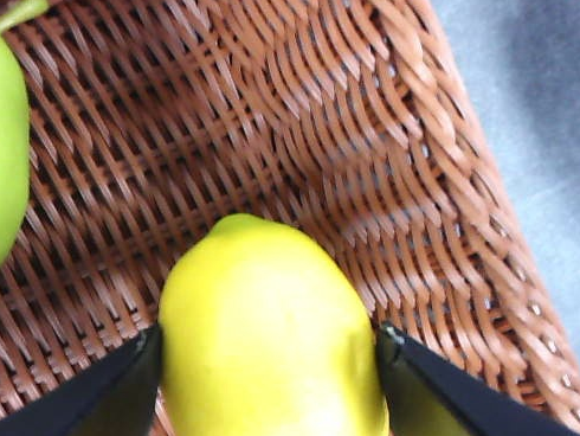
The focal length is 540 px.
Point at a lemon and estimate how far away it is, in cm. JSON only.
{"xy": [278, 412], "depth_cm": 10.8}
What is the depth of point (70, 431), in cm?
8.2
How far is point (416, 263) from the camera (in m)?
0.158
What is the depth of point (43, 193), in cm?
16.0
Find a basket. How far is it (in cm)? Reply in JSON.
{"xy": [210, 83], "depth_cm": 17.4}
